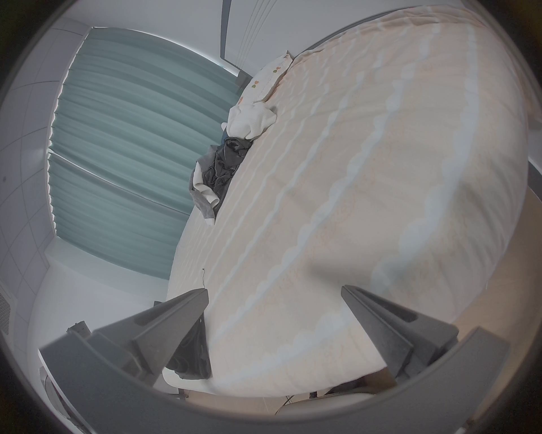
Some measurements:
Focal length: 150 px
point (x=388, y=281) observed depth	72 millimeters
distance camera to point (x=162, y=268)	2159 millimeters
nearer of point (x=152, y=261) and point (x=193, y=234)	point (x=193, y=234)
camera depth of point (x=262, y=343)	132 millimeters
foreground pick, point (x=214, y=93) vs point (x=264, y=336)	point (x=264, y=336)
point-to-point distance point (x=162, y=268)–point (x=152, y=261)	240 millimeters
point (x=193, y=234) → point (x=262, y=343) length	743 millimeters
